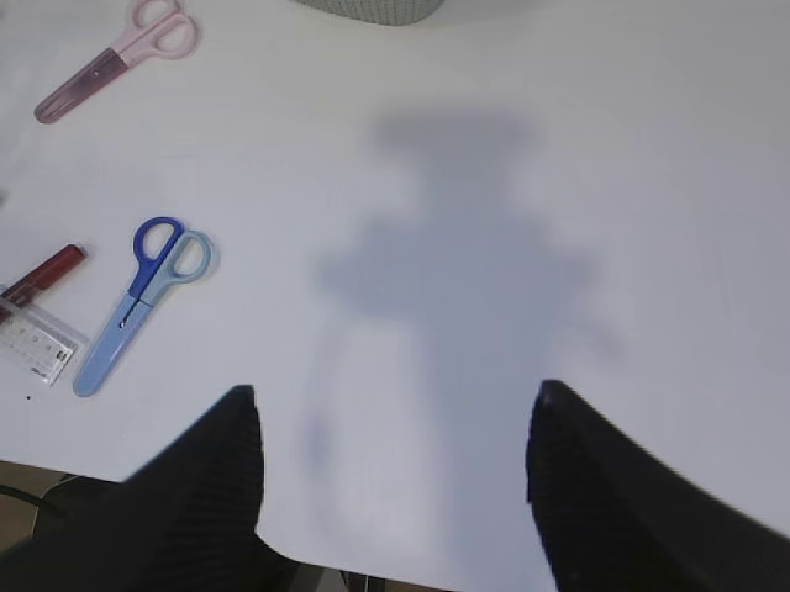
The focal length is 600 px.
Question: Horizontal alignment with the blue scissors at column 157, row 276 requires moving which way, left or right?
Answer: To grasp the blue scissors at column 157, row 276, the jaws have to slide left.

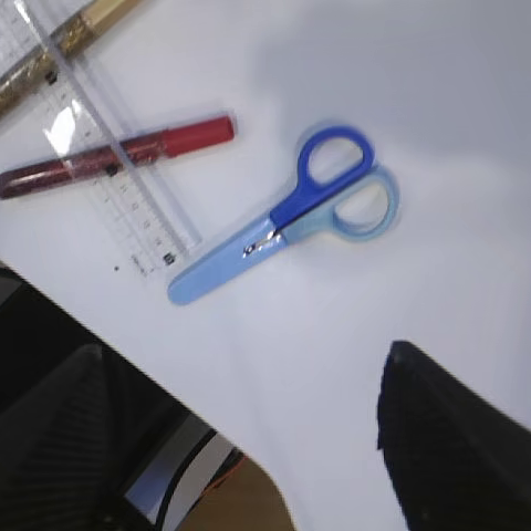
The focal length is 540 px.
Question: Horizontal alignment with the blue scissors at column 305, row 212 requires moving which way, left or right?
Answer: To grasp the blue scissors at column 305, row 212, the jaws have to slide right.

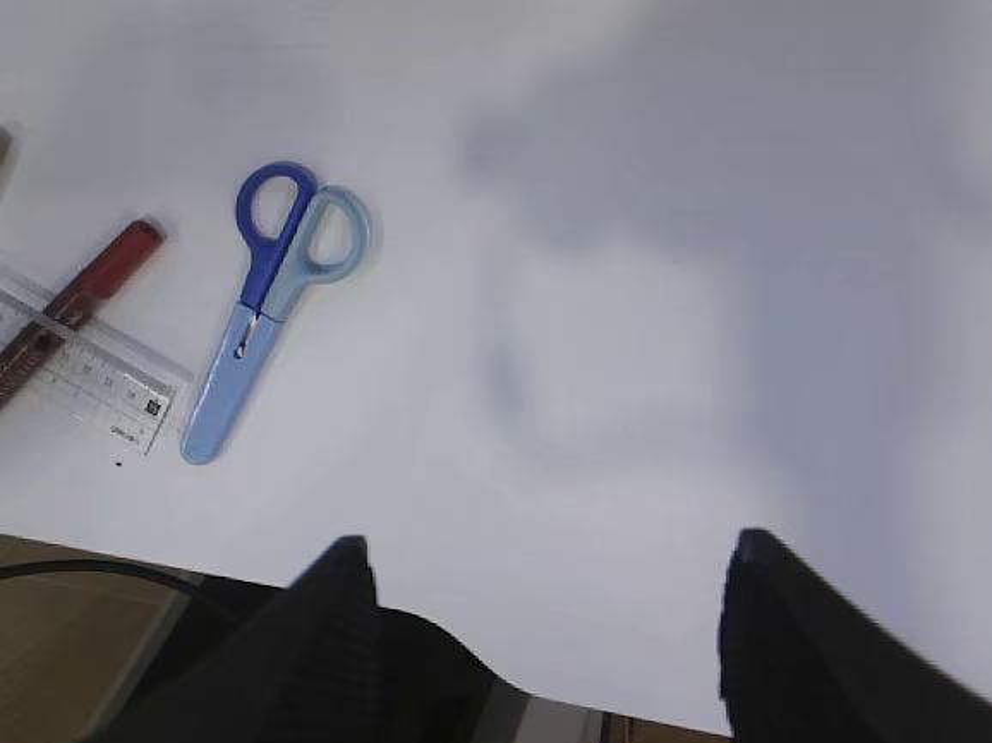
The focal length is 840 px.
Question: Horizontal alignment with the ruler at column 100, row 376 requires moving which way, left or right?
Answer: To grasp the ruler at column 100, row 376, the jaws have to slide left.

